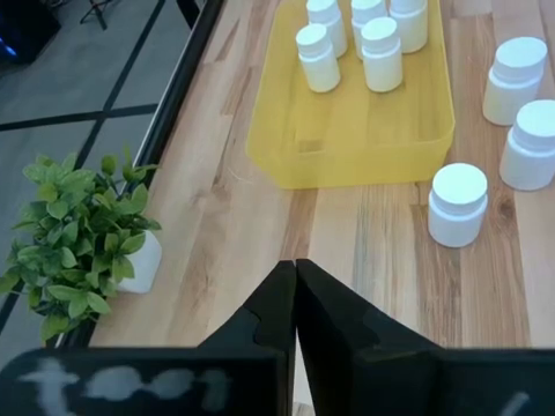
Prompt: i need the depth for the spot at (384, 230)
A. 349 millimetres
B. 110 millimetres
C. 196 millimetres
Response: A. 349 millimetres

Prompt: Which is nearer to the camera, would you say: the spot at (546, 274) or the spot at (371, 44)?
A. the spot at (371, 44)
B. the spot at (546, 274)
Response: B. the spot at (546, 274)

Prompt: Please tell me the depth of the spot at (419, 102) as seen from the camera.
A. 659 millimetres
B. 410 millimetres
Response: B. 410 millimetres

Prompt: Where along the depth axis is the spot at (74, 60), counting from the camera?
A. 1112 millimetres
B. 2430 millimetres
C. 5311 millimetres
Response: B. 2430 millimetres

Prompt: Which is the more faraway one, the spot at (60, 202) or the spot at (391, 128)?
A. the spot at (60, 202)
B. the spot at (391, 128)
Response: B. the spot at (391, 128)

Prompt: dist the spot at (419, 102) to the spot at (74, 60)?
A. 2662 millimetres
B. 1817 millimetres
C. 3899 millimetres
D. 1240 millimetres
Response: A. 2662 millimetres

